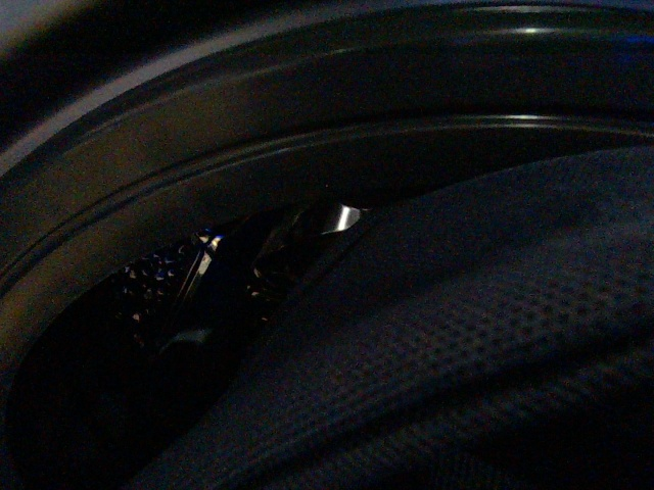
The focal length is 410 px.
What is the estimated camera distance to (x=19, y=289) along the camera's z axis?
147 millimetres

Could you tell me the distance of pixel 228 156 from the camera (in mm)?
120

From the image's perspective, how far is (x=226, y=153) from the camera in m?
0.12

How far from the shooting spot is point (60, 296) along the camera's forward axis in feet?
0.51

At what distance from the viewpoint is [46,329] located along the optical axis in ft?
0.55

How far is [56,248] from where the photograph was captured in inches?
5.52

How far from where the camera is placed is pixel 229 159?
12.0 centimetres

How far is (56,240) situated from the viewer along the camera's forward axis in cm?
13.8
